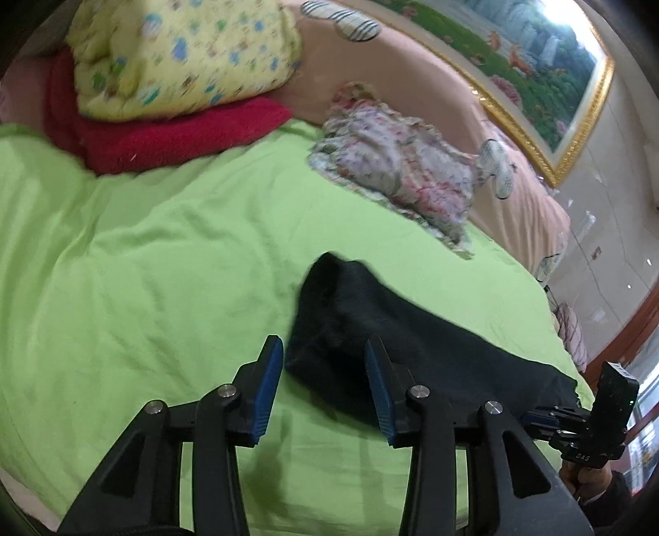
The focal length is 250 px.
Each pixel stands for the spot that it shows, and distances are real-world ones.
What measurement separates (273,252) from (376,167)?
362 millimetres

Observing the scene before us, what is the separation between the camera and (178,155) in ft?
0.801

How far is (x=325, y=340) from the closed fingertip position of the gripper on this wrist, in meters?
0.029

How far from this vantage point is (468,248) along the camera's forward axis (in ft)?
1.996

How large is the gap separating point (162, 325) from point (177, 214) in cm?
11.0

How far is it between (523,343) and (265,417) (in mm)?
563

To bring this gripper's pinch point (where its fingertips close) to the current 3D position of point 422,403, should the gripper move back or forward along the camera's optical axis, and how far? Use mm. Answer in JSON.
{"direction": "back", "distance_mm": 61}

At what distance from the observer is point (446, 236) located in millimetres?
566

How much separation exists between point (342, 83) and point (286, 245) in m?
0.491

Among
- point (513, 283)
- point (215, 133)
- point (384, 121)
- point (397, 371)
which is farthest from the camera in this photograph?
point (513, 283)

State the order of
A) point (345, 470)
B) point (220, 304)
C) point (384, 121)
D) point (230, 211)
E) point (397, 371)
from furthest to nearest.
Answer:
point (384, 121) → point (230, 211) → point (220, 304) → point (345, 470) → point (397, 371)

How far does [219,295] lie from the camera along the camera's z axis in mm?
172

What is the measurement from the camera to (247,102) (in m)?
0.410

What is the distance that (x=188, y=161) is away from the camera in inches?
10.45

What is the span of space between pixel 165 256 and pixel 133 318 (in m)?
0.060

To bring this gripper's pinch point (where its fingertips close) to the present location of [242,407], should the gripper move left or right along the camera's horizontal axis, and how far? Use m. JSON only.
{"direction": "left", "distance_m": 0.026}

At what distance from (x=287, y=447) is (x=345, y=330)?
0.082 meters

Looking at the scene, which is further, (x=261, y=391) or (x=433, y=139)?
(x=433, y=139)

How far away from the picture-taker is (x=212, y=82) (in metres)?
0.237

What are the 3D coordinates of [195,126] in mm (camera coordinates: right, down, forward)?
(-174, -205, 268)

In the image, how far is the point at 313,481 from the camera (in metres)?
0.114

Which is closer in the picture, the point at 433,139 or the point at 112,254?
the point at 112,254

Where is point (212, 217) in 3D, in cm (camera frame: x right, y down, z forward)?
(-10.4, -5.7, 21.6)

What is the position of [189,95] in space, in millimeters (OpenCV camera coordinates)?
(-160, -218, 213)

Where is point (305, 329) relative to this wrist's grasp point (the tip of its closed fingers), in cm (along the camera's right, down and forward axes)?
(-1.3, 0.1, 4.7)

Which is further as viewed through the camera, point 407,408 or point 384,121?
point 384,121

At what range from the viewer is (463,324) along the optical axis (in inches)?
13.64
